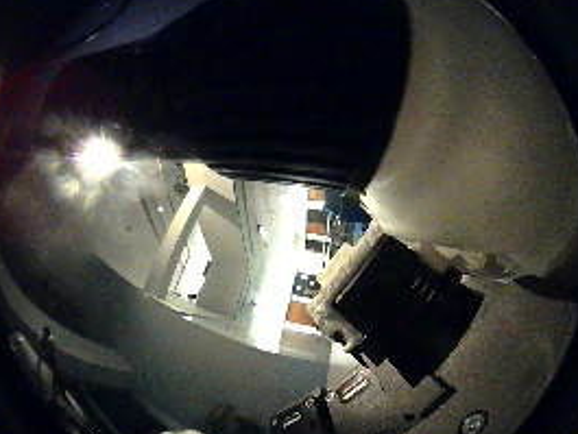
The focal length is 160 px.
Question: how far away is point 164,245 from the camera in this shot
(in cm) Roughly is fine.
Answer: It's 265 cm away.

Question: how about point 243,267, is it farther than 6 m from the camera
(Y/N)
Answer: N

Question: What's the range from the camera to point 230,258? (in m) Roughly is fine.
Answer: It's 3.79 m away.

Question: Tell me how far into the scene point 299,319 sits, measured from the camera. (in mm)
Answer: Depth: 4328 mm.

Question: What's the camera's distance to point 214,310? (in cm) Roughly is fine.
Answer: Estimated at 314 cm.

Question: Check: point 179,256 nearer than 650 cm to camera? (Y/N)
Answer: Y

